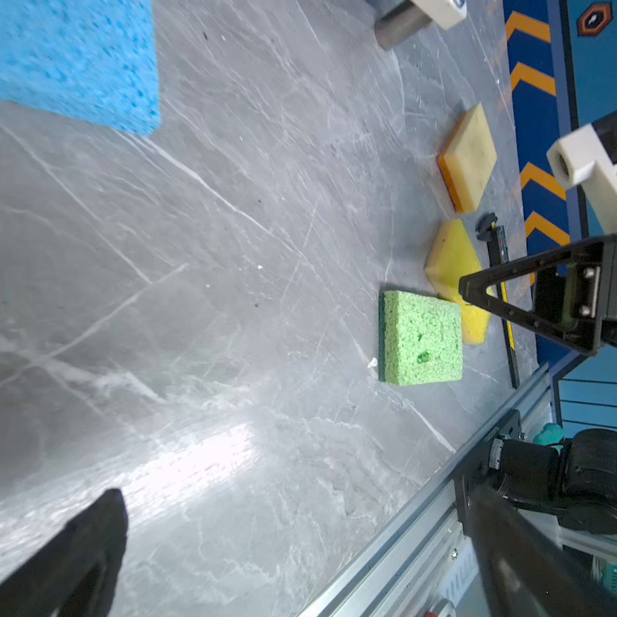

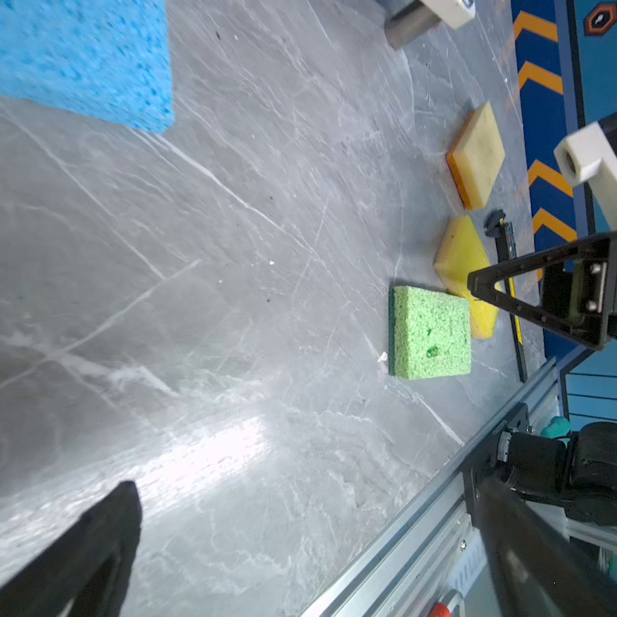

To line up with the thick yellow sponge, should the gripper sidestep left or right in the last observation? Right
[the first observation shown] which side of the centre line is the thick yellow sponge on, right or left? Right
